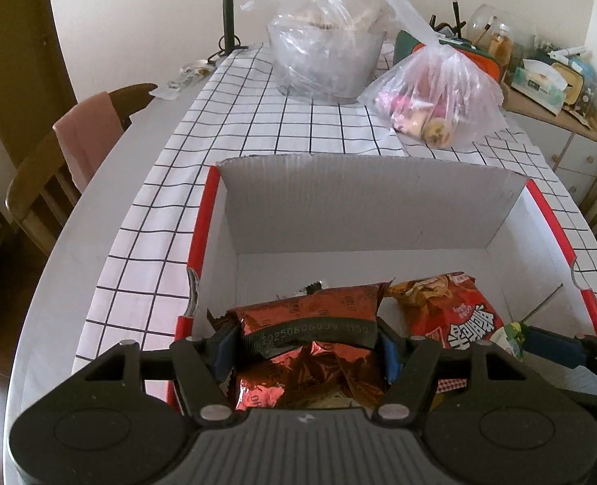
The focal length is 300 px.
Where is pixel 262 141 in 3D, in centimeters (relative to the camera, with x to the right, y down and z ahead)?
(-5.2, -14.2, 41.1)

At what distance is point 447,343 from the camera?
0.182 meters

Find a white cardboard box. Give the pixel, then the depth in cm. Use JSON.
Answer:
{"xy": [349, 207], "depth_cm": 24.5}

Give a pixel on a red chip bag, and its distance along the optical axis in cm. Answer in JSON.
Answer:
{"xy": [450, 305], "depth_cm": 21.0}

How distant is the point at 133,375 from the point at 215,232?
128 mm

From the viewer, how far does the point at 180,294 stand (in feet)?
0.851

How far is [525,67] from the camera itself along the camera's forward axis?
21.75 inches

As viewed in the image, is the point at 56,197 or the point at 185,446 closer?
the point at 185,446

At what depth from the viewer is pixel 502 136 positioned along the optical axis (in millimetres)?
461

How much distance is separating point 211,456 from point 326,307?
0.089 m

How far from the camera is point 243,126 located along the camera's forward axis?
44.0cm

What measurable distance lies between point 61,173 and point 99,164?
0.095 metres

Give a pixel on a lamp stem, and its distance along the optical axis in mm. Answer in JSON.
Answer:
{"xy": [229, 17], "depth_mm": 546}

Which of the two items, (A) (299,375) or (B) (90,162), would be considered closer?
(A) (299,375)

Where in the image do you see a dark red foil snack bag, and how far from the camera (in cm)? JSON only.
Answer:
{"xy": [308, 305], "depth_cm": 13.0}

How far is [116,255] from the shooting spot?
28.4cm

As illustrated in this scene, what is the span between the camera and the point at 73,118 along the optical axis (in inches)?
18.12

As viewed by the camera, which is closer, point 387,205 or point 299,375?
point 299,375

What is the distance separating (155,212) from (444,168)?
0.991 feet

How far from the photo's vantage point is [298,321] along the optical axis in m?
0.119

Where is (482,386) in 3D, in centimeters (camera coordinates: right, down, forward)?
(4.7, 3.7, 6.1)
